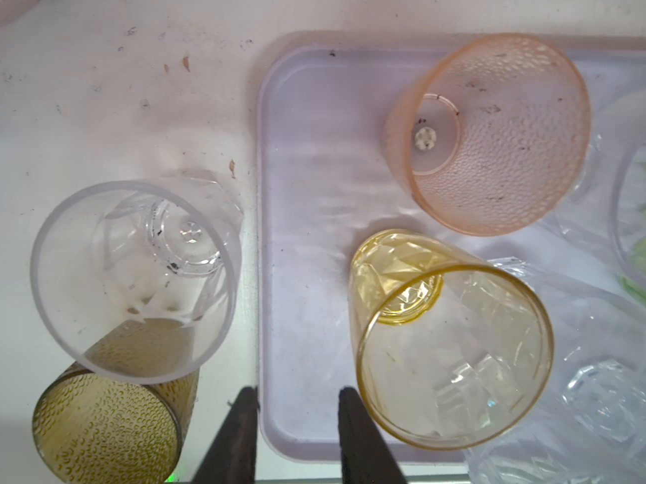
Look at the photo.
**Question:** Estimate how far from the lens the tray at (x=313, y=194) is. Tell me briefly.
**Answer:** I'd say 214 mm.

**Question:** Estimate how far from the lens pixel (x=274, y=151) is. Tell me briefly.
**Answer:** I'd say 203 mm.

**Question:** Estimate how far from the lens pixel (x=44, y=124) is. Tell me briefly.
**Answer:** I'd say 190 mm.

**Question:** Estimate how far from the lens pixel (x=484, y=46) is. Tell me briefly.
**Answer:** I'd say 129 mm.

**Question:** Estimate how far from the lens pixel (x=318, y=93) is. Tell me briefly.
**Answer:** I'd say 196 mm.

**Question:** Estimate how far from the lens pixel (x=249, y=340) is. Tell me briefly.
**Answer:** I'd say 242 mm.

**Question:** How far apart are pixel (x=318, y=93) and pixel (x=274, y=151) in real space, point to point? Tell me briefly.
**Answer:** My estimate is 42 mm.

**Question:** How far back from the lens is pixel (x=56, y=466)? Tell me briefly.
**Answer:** Around 166 mm.

